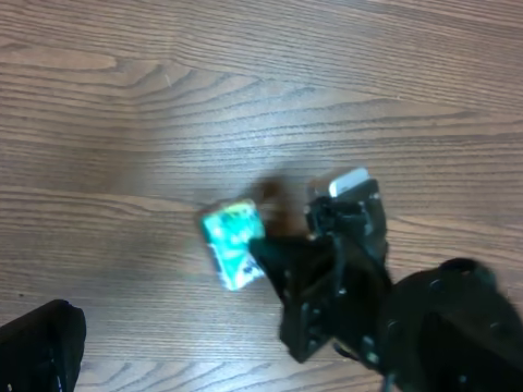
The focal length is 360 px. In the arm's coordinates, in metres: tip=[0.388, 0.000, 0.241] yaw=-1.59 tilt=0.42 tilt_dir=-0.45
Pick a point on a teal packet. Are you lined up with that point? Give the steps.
Teal packet: at (230, 223)
Where the gripper would land: (198, 213)
Offset right in the picture ≈ 0.026 m
Offset up in the picture ≈ -0.005 m
Picture right, in the arm's axes = (cos(yaw), sin(yaw)) = (cos(-1.59), sin(-1.59)) = (-0.019, -1.000)
Picture up, in the arm's axes = (-sin(yaw), cos(yaw)) = (1.000, -0.019)
Move = offset right × picture right + offset up × picture up = 0.026 × (-0.019, -1.000) + (-0.005) × (1.000, -0.019) = (-0.005, -0.026) m
Target = tip + move = (0.388, 0.000) + (-0.005, -0.026) = (0.383, -0.026) m
Distance to move = √((-0.005)² + (-0.026)²) = 0.026 m
Lined up (within 0.02 m)? 0.026 ≥ 0.02, so no
